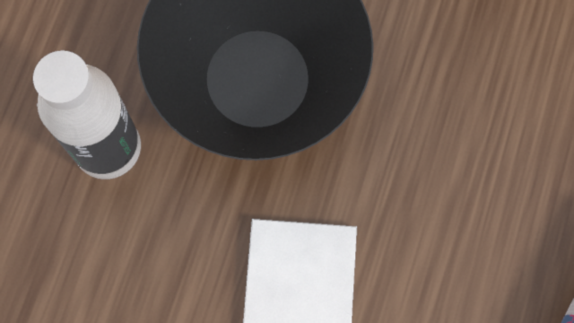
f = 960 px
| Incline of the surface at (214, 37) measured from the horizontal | 56° |
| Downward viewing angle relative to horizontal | 76° |
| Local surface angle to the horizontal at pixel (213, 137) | 59° |
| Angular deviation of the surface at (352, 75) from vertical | 30° |
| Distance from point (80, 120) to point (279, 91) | 17 centimeters |
